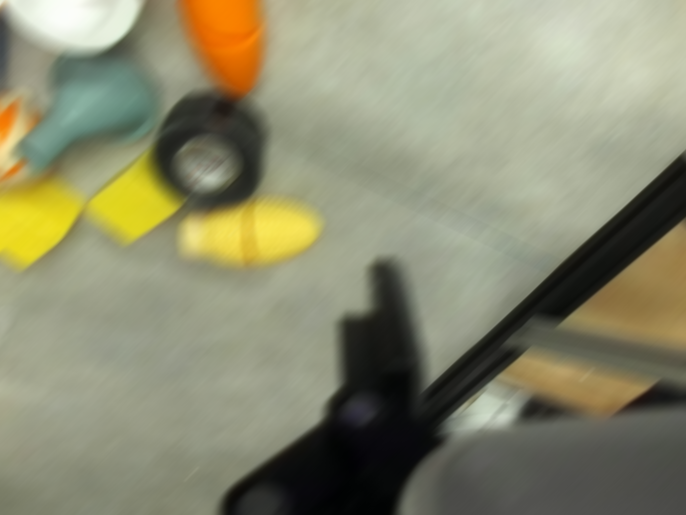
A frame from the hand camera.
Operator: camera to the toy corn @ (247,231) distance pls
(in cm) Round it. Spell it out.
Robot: Thirty-seven centimetres
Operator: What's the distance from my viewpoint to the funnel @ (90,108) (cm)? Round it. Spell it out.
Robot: Thirty-three centimetres
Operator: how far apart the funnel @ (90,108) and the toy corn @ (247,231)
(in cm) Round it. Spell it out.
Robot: Ten centimetres
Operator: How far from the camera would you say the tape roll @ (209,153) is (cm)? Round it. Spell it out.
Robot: Thirty-three centimetres
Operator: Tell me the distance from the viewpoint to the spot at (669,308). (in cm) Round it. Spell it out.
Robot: Forty-four centimetres
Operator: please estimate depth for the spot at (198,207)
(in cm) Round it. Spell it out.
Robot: Thirty-six centimetres
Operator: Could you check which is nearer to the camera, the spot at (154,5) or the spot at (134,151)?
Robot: The spot at (154,5)
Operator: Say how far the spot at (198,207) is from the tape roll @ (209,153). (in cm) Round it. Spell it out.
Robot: Four centimetres
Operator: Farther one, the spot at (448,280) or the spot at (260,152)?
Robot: The spot at (448,280)
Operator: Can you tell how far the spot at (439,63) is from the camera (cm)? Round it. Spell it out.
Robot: Thirty-three centimetres
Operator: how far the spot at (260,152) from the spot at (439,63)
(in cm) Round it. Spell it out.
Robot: Ten centimetres
